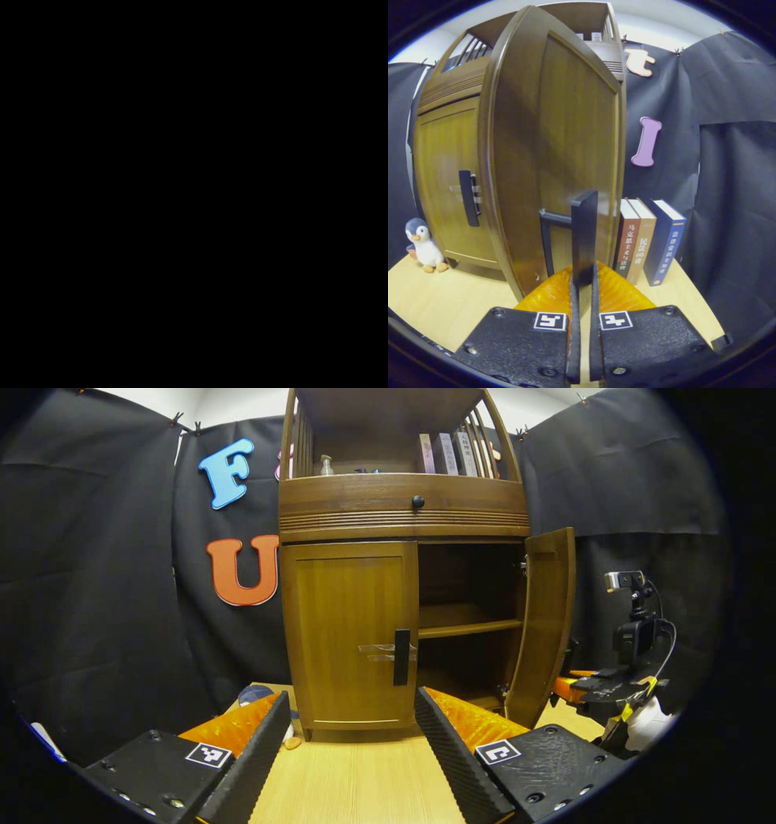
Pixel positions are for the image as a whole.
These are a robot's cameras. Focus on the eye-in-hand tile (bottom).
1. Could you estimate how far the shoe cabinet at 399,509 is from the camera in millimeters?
Approximately 470mm.
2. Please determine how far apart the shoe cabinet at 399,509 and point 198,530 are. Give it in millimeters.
Approximately 842mm.
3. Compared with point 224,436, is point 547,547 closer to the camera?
Yes.
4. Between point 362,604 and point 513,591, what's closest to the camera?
Point 362,604.
